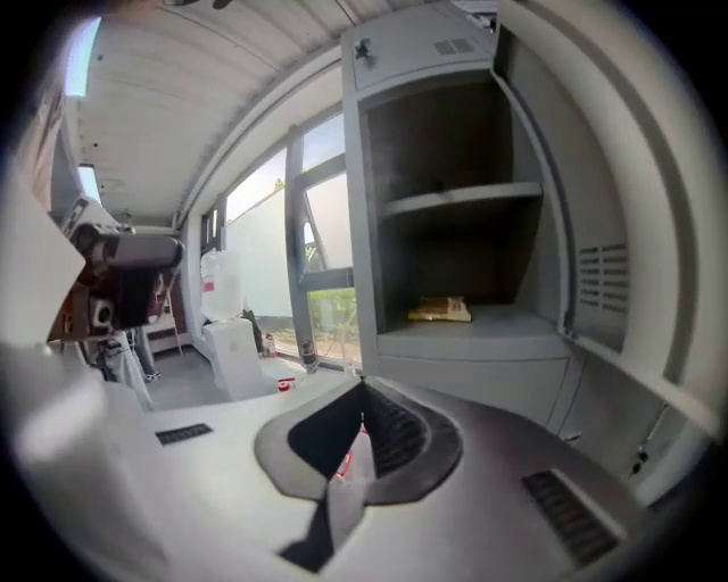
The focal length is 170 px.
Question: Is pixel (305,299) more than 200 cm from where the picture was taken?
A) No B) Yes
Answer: A

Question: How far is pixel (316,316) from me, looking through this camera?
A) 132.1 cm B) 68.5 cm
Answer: A

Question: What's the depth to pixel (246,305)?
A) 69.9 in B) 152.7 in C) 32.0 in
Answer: A

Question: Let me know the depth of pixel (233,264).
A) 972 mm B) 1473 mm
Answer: A

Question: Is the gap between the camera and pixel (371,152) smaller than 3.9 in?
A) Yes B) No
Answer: B

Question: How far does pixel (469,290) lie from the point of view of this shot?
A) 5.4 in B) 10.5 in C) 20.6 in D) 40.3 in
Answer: C

